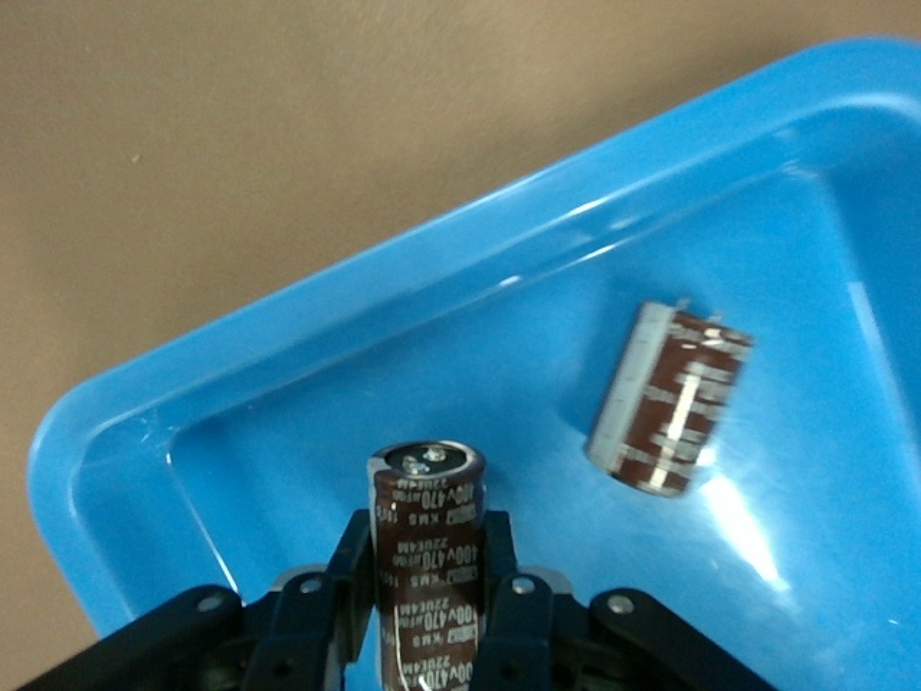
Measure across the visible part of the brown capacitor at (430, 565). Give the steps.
Actual size: about 2.6 cm
Edge pixels: (374, 565), (481, 565)
Apparent size = 481 - 374 = 107 px
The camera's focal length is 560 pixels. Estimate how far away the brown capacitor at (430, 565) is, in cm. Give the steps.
Depth = focal length * actual size / apparent size = 560 * 2.6 / 107 = 13.6 cm
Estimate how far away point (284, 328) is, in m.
0.140
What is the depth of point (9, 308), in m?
0.178
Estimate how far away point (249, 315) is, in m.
0.140
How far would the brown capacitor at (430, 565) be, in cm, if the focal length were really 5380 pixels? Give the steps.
Depth = focal length * actual size / apparent size = 5380 * 2.6 / 107 = 130.7 cm
